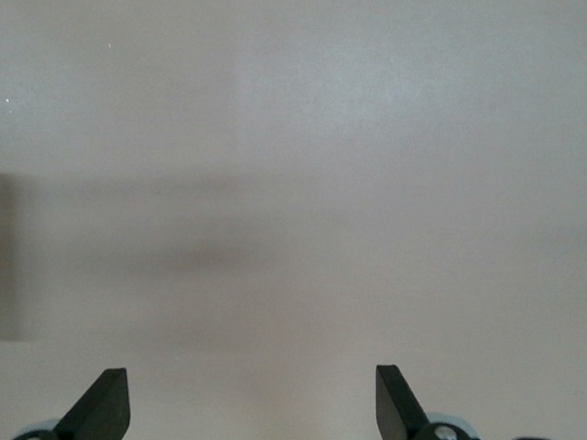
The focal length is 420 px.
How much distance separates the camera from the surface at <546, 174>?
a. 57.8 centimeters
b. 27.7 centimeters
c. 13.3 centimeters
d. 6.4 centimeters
a. 57.8 centimeters
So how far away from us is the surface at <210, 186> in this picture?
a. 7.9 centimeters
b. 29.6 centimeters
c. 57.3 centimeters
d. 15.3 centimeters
c. 57.3 centimeters
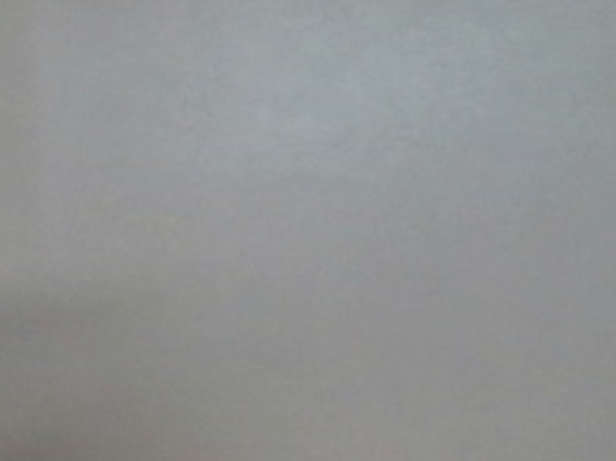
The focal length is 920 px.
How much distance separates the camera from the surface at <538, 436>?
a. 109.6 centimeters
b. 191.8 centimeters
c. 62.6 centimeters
c. 62.6 centimeters
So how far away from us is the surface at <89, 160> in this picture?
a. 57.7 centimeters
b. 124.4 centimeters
a. 57.7 centimeters
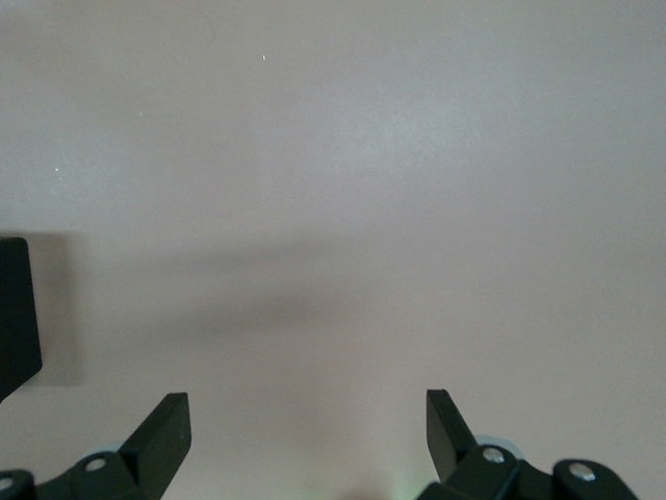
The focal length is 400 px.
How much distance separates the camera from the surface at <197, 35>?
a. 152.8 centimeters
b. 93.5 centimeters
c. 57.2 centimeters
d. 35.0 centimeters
c. 57.2 centimeters
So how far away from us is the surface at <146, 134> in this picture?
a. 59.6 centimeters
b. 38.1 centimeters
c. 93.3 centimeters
a. 59.6 centimeters
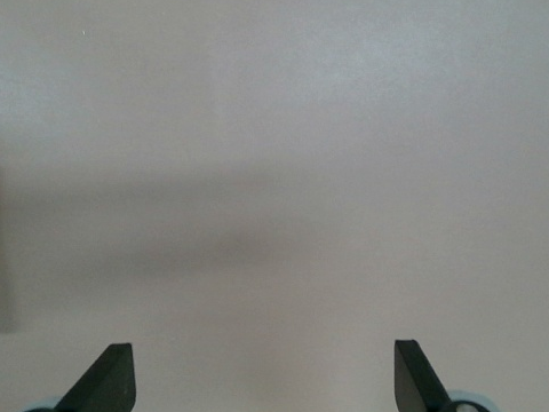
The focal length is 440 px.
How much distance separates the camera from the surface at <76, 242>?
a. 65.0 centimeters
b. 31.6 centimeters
a. 65.0 centimeters
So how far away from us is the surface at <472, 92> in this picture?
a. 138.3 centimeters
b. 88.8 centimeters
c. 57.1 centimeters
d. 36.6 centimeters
c. 57.1 centimeters
